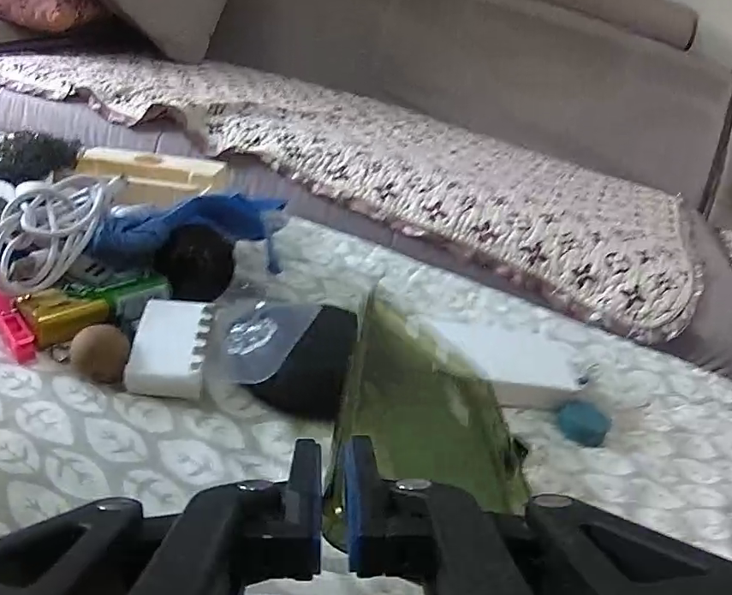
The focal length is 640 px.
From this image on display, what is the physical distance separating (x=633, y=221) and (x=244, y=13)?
886 mm

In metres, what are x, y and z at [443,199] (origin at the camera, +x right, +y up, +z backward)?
(0.081, 0.101, -0.655)

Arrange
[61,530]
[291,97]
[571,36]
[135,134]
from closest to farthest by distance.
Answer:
[61,530] → [135,134] → [291,97] → [571,36]

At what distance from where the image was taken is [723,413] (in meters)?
0.286

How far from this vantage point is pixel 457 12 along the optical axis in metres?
1.111

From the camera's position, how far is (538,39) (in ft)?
3.548

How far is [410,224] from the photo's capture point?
64.2 centimetres

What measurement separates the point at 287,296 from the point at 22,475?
154 millimetres

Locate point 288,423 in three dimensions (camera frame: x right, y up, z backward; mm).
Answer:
(-25, -42, -209)

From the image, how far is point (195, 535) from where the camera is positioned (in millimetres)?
77

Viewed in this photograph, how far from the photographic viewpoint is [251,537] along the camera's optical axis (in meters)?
0.085

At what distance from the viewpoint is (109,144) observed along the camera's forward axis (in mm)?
721

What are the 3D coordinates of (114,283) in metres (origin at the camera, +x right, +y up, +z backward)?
(-0.098, 0.006, -0.237)

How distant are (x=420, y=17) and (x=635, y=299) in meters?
0.770

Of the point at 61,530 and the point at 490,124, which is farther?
the point at 490,124

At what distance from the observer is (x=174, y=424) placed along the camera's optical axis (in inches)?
7.66

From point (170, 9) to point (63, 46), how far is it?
0.211m

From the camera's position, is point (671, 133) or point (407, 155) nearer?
point (407, 155)

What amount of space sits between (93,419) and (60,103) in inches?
27.44

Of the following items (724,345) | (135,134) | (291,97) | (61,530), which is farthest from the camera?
(291,97)

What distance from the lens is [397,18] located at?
45.00 inches

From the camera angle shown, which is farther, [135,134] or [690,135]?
[690,135]

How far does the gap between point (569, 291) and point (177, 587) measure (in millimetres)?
593
